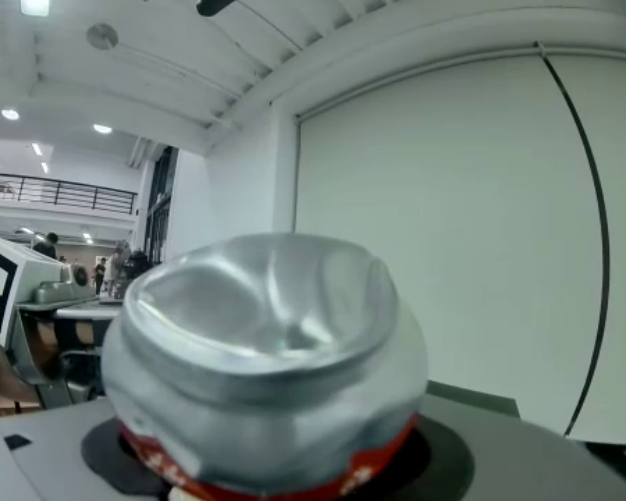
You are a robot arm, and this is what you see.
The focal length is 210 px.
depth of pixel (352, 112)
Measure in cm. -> 134.8
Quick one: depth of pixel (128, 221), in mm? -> 5079
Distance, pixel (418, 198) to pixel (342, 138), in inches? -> 25.4
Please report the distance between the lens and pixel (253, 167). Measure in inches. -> 62.3
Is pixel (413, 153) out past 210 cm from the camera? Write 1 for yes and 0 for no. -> 0
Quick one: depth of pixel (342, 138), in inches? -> 54.0
